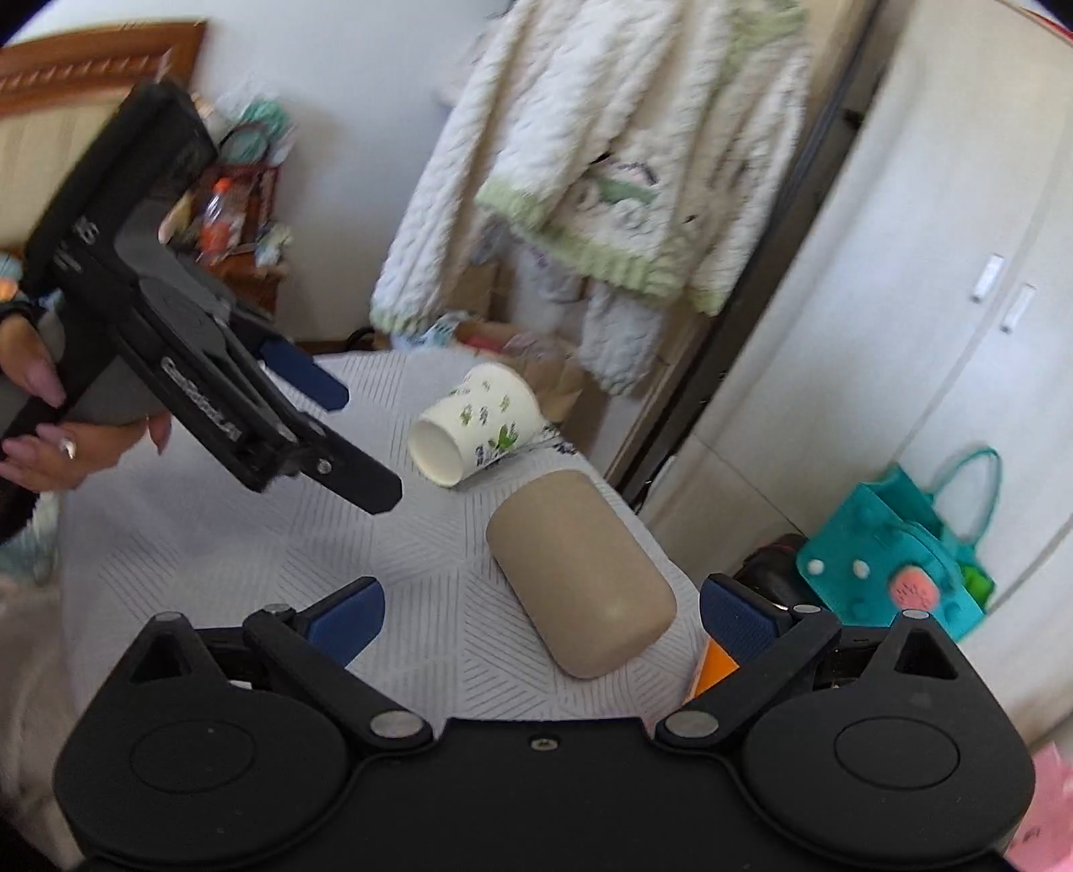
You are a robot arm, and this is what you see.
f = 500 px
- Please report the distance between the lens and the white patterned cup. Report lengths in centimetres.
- 34.6 cm
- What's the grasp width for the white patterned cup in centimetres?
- 5.8 cm
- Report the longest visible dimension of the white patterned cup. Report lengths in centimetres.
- 10.1 cm
